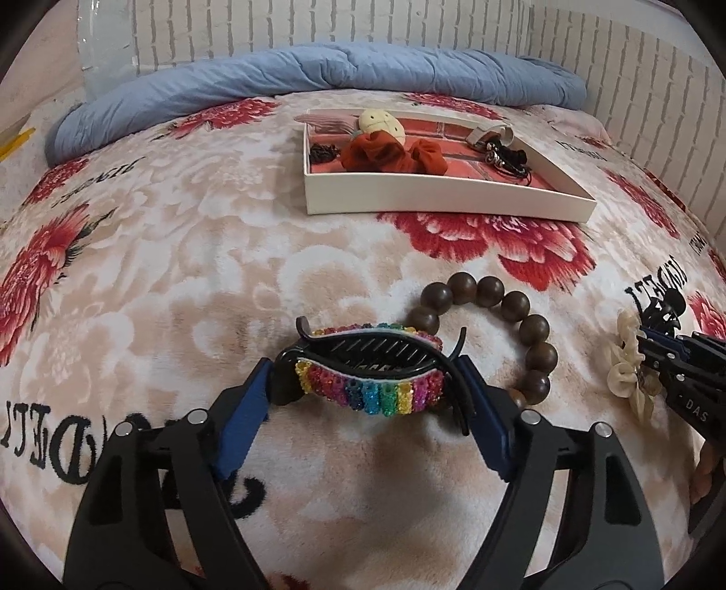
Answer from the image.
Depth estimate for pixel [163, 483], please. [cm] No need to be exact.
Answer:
About 8 cm.
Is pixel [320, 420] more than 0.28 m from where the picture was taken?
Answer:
No.
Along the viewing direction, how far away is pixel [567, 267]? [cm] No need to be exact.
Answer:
About 20 cm.
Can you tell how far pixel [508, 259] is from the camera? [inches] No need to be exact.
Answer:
About 8 in.
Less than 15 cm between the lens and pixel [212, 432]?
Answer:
Yes.
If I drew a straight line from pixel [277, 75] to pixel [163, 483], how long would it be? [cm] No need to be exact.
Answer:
About 80 cm.
